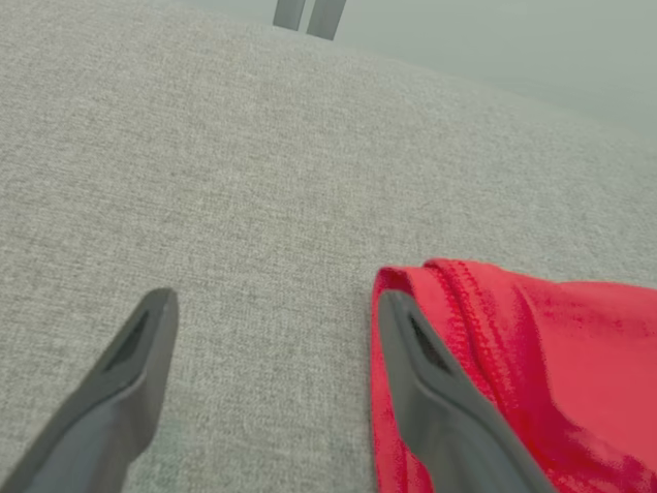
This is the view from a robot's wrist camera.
**Question:** What is the distance between the camera and the spot at pixel (110,134)? A rough figure will do.
**Answer:** 20cm

**Question:** Any idea how far the spot at pixel (183,401) is from the stitched hem at (480,336)? A rough figure will do.
**Answer:** 9cm

**Question:** Looking at this photo, would you say the spot at pixel (141,129) is nearer to the camera than the stitched hem at (480,336)? Yes or no?
**Answer:** no

**Question:** Looking at this photo, would you say the spot at pixel (271,395) is nearer to the camera than the spot at pixel (129,22)? Yes or no?
**Answer:** yes

**Question:** I want the one farther from the camera, the spot at pixel (534,230) or the spot at pixel (183,401).
**Answer:** the spot at pixel (534,230)

